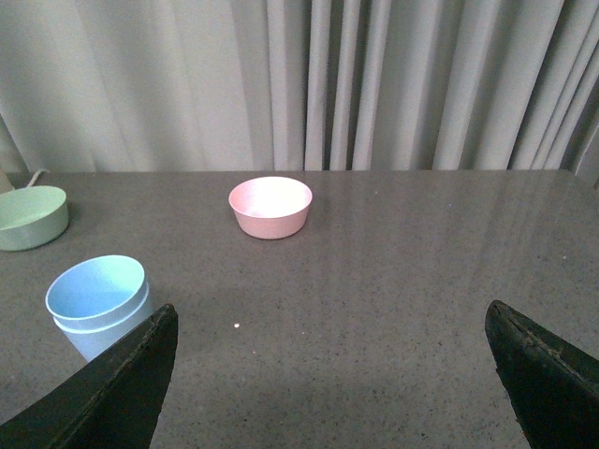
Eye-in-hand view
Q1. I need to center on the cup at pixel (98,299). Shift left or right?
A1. Left

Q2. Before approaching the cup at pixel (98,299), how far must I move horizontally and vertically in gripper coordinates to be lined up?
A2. Left: 197 mm, then down: 162 mm

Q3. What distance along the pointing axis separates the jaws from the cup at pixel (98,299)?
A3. 191 mm

